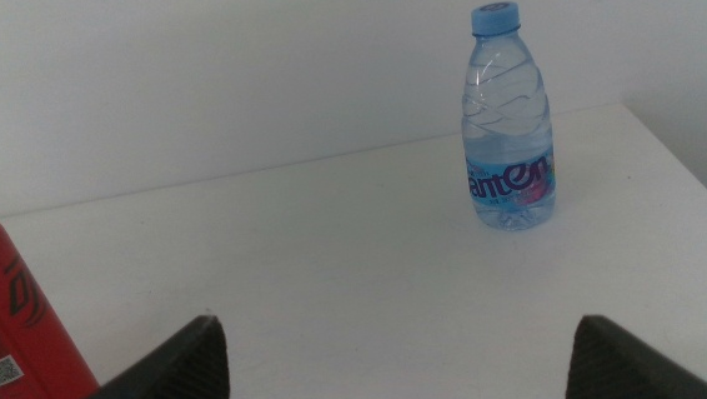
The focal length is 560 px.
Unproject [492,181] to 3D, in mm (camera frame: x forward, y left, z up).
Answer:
(415, -103, 13)

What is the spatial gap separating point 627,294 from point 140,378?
332 millimetres

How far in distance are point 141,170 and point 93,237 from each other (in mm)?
126

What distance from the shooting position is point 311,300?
0.42 metres

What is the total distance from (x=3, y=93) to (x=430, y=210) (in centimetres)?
49.4

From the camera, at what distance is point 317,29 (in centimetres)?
58.2

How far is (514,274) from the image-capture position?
0.39 meters

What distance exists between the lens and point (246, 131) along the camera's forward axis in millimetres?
646

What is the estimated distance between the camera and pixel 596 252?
0.39 metres

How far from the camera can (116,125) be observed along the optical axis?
0.65 meters

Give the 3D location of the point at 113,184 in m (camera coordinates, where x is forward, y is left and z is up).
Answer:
(0.692, 0.289, 0.018)

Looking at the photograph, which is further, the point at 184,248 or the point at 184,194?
the point at 184,194

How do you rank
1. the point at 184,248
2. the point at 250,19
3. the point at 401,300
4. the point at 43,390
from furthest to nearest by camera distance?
the point at 250,19 > the point at 184,248 > the point at 401,300 > the point at 43,390

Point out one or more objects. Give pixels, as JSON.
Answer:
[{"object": "water bottle", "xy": [507, 120]}]

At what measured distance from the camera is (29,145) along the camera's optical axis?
67.2cm

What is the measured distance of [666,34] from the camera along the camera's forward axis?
1.832 ft

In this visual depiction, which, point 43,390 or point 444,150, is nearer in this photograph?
point 43,390

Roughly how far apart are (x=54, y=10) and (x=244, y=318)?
0.40 meters
